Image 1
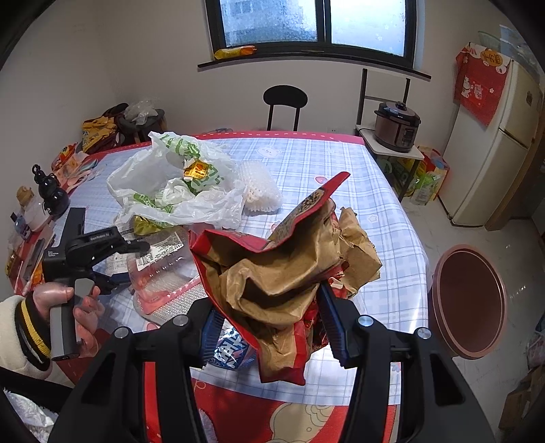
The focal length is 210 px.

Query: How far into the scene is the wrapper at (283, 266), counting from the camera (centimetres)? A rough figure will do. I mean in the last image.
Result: 9 cm.
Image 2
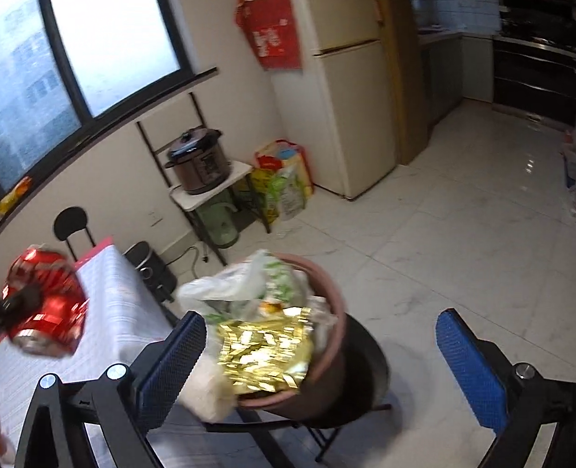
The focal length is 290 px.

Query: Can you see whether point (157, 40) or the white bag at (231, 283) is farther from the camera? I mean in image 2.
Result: Point (157, 40).
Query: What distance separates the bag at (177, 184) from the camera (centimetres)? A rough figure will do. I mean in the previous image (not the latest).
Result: 32 cm.
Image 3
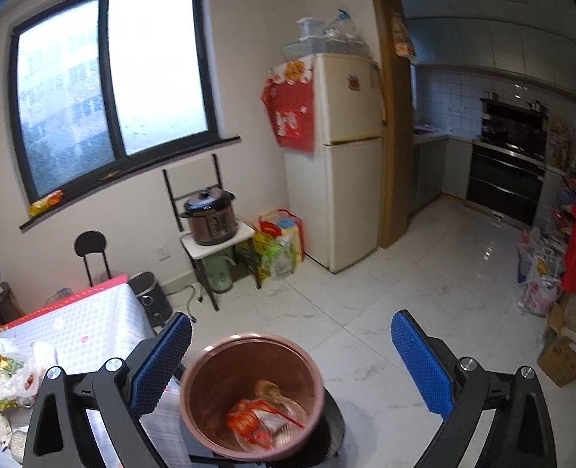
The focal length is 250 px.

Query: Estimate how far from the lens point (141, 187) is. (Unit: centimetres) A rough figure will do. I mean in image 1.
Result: 29 cm.
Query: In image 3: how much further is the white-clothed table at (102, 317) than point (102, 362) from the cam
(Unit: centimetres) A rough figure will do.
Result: 12 cm.
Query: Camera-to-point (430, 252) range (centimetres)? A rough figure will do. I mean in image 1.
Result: 108 cm.
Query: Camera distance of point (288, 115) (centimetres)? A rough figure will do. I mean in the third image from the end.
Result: 129 cm.
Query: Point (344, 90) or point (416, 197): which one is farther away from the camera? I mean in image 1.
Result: Point (416, 197).
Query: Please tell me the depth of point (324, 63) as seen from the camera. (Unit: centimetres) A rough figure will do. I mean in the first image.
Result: 98 cm.
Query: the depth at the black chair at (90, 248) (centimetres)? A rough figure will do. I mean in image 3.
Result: 94 cm.
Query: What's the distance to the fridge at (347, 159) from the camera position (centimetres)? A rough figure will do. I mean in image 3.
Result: 133 cm.
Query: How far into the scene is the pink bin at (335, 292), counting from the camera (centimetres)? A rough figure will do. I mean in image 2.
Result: 40 cm.
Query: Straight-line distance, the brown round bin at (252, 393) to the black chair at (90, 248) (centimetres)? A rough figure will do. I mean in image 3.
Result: 104 cm.
